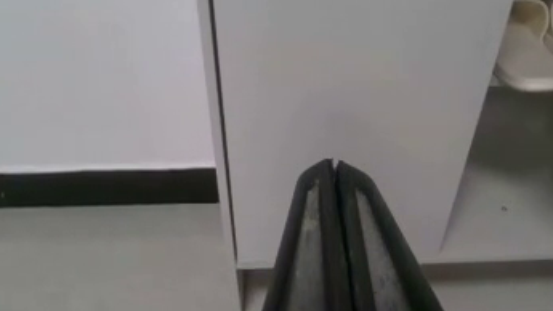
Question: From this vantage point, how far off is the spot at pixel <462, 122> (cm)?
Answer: It's 50.4 cm away.

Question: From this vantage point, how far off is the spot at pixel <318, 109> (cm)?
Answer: It's 48.1 cm away.

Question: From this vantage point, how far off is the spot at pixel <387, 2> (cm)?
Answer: It's 42.4 cm away.

